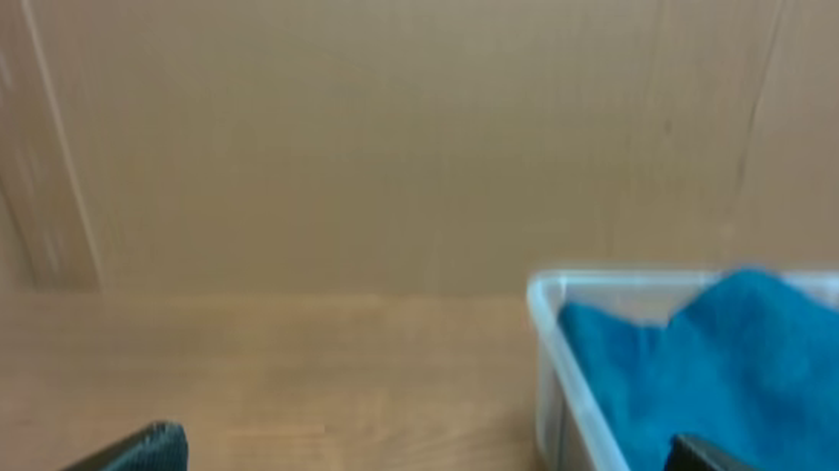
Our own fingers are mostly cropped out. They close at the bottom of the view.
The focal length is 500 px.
Input: Where's the blue cloth at (767,375) relative to the claw, left or right?
Output: That's right.
Input: tcp to the blue cloth at (767,375) along the approach axis, how far
[mm]
Output: Something like 151 mm.
